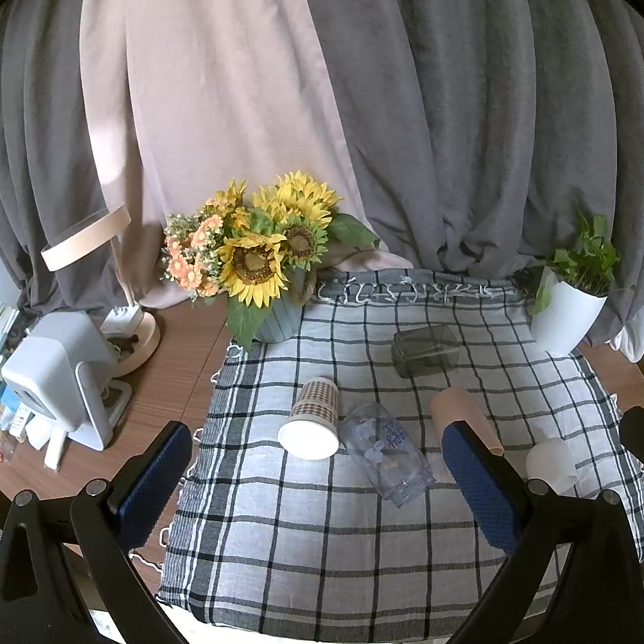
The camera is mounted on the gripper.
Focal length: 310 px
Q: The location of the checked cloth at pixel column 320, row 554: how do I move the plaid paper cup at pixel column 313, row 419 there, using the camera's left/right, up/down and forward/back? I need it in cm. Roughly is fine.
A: 1 right / 15 down / 6 back
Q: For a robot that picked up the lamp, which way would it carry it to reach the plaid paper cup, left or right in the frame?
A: right
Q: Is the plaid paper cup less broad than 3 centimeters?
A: nope
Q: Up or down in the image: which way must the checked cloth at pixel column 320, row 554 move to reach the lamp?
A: up
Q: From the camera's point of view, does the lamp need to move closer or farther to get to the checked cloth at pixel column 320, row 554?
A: closer
